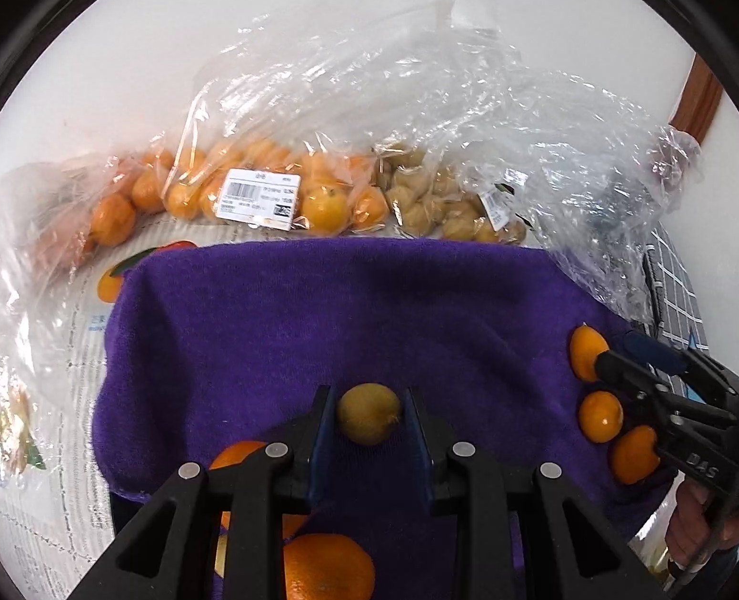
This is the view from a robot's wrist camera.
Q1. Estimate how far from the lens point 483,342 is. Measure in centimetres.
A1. Estimated at 16.4 centimetres.

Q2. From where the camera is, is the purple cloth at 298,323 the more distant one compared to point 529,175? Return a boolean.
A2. false

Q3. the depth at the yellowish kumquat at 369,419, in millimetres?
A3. Estimated at 106 millimetres.

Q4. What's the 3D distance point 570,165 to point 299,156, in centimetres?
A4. The distance is about 21.3 centimetres.

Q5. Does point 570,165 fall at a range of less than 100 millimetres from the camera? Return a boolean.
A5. false

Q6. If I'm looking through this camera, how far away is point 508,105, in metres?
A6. Close to 0.170 metres.

